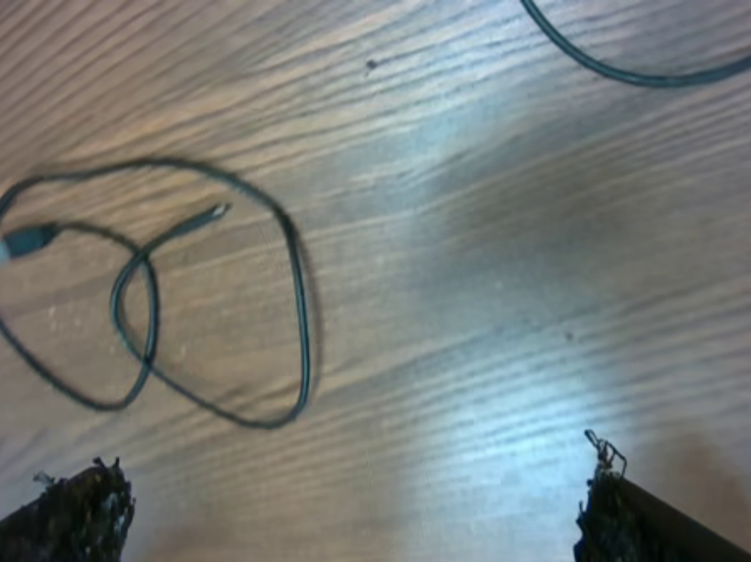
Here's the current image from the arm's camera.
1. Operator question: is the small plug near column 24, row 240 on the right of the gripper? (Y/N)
N
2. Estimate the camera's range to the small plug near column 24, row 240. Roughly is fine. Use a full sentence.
The estimated depth of the small plug near column 24, row 240 from the camera is 13 inches.
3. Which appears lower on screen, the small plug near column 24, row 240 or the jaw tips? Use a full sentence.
In the picture, the jaw tips appear lower than the small plug near column 24, row 240.
